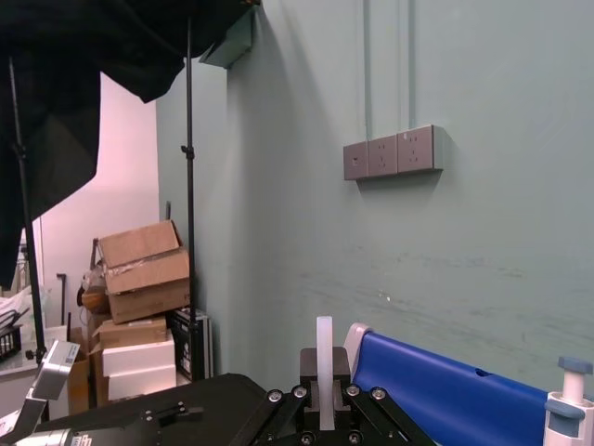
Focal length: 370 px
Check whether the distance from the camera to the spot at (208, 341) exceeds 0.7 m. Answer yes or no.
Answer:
Yes
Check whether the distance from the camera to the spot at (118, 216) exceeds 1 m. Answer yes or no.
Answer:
Yes
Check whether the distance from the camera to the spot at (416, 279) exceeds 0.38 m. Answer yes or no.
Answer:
Yes
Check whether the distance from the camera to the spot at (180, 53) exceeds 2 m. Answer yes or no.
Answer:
No
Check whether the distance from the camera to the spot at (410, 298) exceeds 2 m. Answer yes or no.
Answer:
No
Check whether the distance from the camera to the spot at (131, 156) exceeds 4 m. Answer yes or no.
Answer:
No
